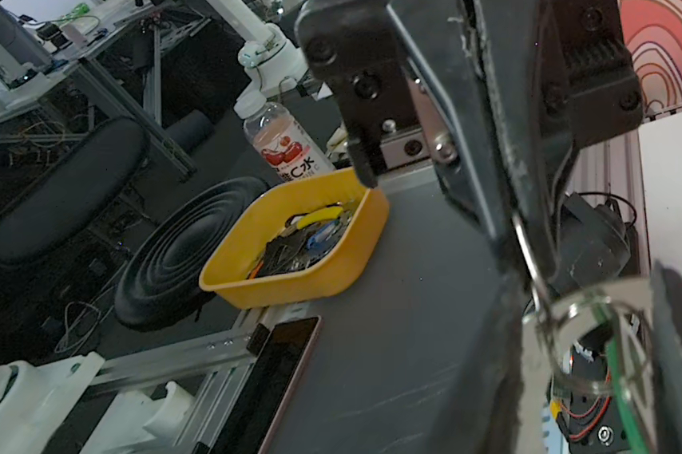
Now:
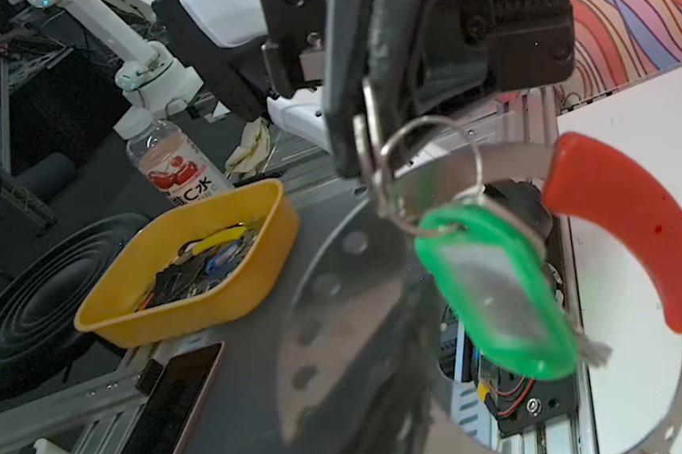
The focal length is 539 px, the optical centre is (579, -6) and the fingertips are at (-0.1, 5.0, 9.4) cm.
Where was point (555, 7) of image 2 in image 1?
[618, 59]
